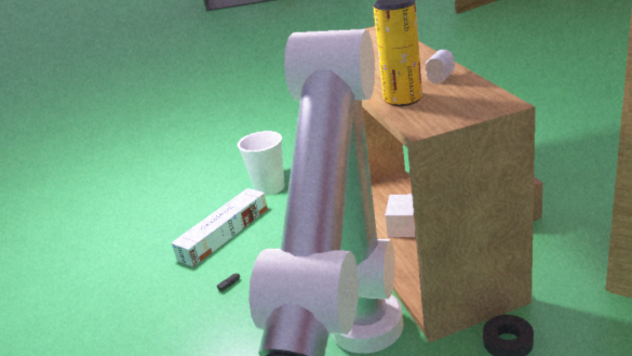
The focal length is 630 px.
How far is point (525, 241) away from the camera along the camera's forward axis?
864 mm

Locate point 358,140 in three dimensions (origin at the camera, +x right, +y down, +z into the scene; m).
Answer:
(0.052, -0.046, 0.770)

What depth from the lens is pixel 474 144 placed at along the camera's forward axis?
765 millimetres

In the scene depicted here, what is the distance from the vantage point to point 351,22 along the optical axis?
2361 mm

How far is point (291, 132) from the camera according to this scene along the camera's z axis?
5.191 ft

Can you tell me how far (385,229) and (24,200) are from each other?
2.773ft

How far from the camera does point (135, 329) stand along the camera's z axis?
102.4 cm

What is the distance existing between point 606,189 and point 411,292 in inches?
18.31

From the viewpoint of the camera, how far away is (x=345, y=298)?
24.13 inches

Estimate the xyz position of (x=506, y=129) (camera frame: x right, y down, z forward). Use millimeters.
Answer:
(237, -61, 770)

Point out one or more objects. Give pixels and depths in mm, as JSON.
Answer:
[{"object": "box", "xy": [219, 227], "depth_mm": 1179}, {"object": "cup", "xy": [264, 161], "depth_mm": 1278}, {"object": "charger", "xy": [440, 66], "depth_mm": 863}]

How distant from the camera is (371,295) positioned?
852mm

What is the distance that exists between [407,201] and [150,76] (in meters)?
1.290

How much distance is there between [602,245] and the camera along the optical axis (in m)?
1.011
